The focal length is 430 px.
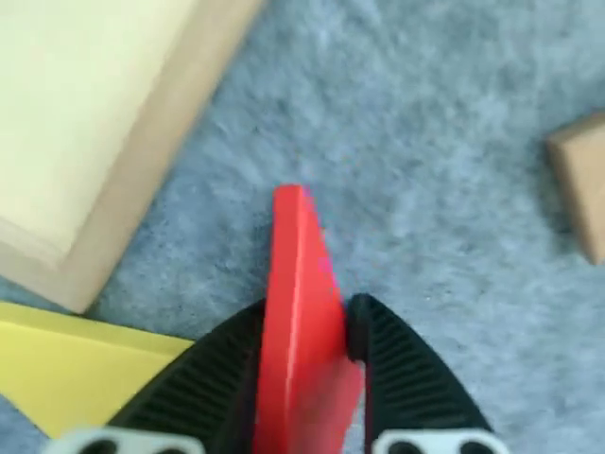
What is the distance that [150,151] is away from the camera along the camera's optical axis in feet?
0.306

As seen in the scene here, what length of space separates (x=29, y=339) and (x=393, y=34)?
121 mm

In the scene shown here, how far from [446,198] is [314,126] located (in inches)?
1.46

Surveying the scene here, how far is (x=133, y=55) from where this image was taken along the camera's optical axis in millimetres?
92

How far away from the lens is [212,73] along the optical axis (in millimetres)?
87

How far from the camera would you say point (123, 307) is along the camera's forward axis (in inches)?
4.80

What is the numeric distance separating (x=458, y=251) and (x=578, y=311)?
0.039 meters

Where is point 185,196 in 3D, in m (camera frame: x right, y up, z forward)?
(-0.032, 0.008, 0.107)

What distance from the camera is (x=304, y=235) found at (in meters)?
0.099

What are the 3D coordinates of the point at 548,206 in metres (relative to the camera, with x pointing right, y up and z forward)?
(0.058, 0.005, 0.105)

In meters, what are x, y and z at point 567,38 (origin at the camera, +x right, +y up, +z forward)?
(0.054, 0.040, 0.090)

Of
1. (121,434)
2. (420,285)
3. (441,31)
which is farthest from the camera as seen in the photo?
(420,285)

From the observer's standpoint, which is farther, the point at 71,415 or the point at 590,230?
the point at 71,415

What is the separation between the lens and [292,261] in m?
0.097

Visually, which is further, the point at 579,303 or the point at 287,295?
the point at 579,303

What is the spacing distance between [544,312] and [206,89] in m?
0.105

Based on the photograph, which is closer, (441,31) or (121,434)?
(121,434)

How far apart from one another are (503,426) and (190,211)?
118 mm

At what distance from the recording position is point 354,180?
4.10 inches

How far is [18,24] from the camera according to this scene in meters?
0.090

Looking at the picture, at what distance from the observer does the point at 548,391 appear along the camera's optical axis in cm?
12.9

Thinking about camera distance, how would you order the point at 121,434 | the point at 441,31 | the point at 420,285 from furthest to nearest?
the point at 420,285 → the point at 441,31 → the point at 121,434

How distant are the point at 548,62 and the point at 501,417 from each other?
0.105 meters
